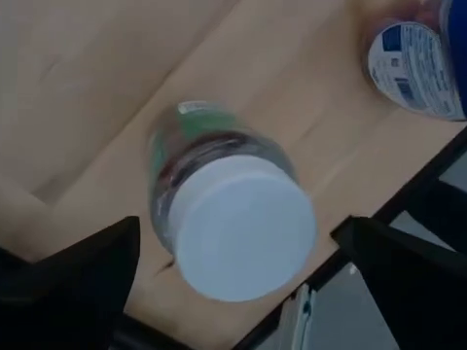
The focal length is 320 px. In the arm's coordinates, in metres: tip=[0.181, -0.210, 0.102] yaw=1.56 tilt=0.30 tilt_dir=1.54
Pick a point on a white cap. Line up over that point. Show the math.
White cap: at (242, 225)
Spot straight below the gripper: (251, 232)
Error right in the image ≈ -0.003 m
Error up in the image ≈ 0.004 m
Image right, in the arm's axes = (cos(yaw), sin(yaw)) = (cos(1.56), sin(1.56)) = (0.011, 1.000)
Image up, in the arm's axes = (-sin(yaw), cos(yaw)) = (-1.000, 0.011)
Move = error right × image right + error up × image up = -0.003 × (0.011, 1.000) + 0.004 × (-1.000, 0.011) = (-0.004, -0.003) m
New position = tip + move = (0.181, -0.210) + (-0.004, -0.003) = (0.177, -0.213) m
Length of the move = √((-0.004)² + (-0.003)²) = 0.005 m
Lined up already (within 0.02 m)? 0.005 < 0.02, so yes
